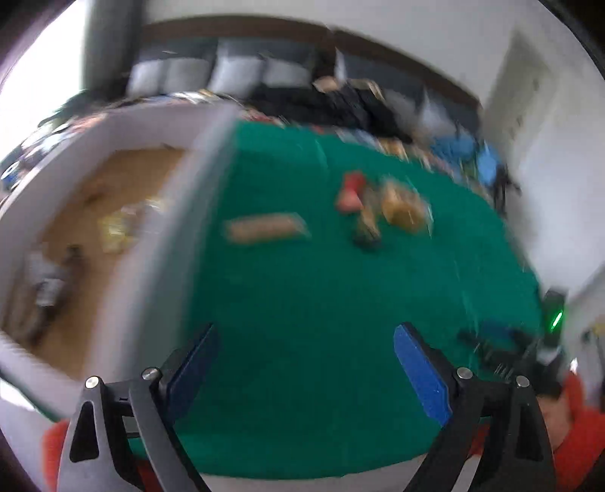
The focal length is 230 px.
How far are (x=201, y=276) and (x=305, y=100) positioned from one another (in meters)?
1.024

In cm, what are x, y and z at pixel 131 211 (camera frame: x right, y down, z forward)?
(-24.9, -7.0, 26.0)

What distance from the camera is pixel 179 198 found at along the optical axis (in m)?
0.165

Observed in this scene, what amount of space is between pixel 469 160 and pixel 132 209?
71.53 inches

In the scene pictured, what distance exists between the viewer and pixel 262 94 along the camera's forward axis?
865 millimetres

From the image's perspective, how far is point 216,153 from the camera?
9.70 inches

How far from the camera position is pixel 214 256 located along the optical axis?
0.259 metres

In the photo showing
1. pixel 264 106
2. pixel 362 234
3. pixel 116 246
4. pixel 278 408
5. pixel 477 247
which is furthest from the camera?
pixel 264 106

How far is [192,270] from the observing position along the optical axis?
0.227m

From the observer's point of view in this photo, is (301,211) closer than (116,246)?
No

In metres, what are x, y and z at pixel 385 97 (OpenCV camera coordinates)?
(0.475, -0.977, 1.093)

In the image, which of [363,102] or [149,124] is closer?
[149,124]

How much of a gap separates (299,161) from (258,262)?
0.932ft

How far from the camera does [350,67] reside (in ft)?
3.275

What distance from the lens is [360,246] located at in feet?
1.084

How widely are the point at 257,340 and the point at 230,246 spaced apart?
0.403 feet

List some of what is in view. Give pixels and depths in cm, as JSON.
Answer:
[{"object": "green cloth", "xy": [303, 322], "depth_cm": 23.5}, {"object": "yellowish packet", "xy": [117, 223], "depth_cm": 23.9}, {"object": "red pack", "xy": [350, 193], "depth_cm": 37.5}, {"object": "long tan bar", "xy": [265, 227], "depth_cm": 28.5}, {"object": "white box", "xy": [159, 235], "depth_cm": 13.6}, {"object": "golden-brown bag", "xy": [405, 208], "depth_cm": 36.1}]

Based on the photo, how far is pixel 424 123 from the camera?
115.3 centimetres
